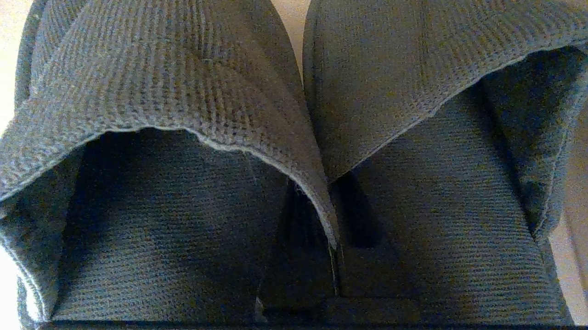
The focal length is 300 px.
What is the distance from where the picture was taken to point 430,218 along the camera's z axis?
0.14 m

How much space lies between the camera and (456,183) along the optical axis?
0.491 feet

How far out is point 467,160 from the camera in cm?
15.1

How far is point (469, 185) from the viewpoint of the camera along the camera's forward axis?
14.9 cm

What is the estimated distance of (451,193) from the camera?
0.485 feet

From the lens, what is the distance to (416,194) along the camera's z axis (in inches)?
5.68
